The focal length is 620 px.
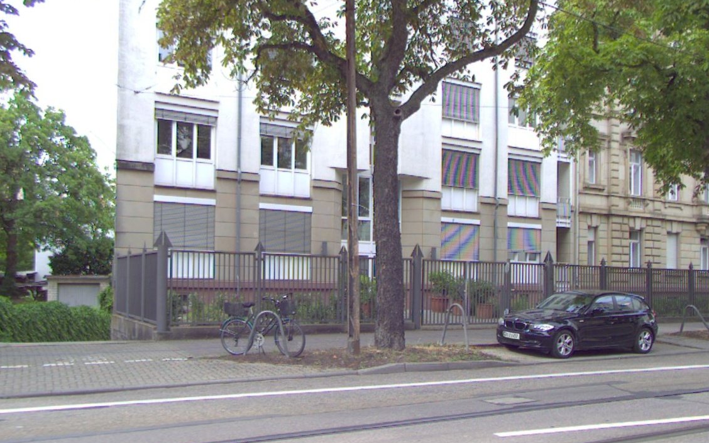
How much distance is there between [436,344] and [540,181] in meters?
18.6

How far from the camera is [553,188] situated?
31149mm

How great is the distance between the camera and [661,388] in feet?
28.3

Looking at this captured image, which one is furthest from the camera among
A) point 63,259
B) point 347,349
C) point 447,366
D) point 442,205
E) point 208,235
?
point 63,259

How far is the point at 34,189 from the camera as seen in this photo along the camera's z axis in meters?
33.5

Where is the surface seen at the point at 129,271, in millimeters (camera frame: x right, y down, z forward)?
(-6265, 1315, 16700)

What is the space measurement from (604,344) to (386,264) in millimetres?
6695

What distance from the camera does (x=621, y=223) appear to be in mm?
32496

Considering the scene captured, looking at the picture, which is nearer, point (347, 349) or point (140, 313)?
point (347, 349)

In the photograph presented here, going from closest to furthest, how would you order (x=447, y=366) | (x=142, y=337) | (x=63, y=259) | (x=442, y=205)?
(x=447, y=366) → (x=142, y=337) → (x=442, y=205) → (x=63, y=259)

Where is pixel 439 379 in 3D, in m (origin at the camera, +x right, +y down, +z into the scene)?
(1.24, 2.27, 9.26)

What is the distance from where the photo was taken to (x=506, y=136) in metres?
29.0

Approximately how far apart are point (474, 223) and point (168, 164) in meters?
13.5

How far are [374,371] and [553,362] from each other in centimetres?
349

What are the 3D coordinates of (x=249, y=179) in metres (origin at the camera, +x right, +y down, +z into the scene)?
(-3.72, -1.43, 21.77)

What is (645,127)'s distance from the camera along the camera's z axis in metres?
19.6

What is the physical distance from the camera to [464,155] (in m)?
27.4

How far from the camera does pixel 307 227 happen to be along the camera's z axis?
22.9m

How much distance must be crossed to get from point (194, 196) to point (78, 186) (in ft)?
55.2

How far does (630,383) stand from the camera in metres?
9.16

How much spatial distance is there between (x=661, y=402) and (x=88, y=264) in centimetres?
3718

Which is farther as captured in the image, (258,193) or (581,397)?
(258,193)

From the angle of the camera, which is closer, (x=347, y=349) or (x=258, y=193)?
(x=347, y=349)
